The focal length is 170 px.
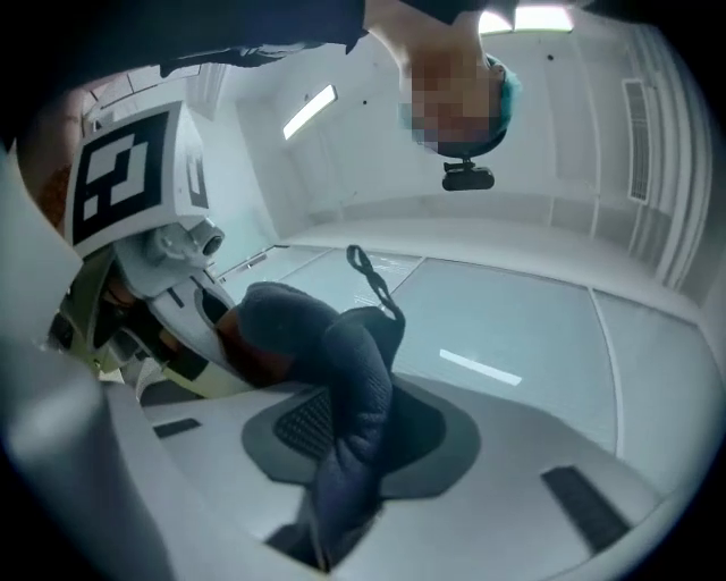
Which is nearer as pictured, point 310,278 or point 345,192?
point 310,278

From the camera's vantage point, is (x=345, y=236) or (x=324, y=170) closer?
(x=345, y=236)

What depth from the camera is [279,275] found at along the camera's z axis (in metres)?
1.649

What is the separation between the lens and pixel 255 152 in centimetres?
230.2

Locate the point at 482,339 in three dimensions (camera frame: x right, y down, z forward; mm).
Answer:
(476, 197, 575)

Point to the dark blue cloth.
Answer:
[353,387]

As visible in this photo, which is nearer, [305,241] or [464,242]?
[464,242]

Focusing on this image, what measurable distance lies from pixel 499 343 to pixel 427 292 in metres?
0.450

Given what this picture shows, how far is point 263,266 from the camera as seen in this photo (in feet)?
7.022

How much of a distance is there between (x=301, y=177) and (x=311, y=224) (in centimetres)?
101.4

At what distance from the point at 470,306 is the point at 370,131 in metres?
2.433

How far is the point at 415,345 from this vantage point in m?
0.650

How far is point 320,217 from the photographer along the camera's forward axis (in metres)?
3.373

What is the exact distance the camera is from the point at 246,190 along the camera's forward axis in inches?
98.38

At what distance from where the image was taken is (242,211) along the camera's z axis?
2585 millimetres

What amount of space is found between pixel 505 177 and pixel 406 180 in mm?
1154

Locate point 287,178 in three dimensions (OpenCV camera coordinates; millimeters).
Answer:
(-1451, -2191, 2890)

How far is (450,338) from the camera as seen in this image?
2.065 feet
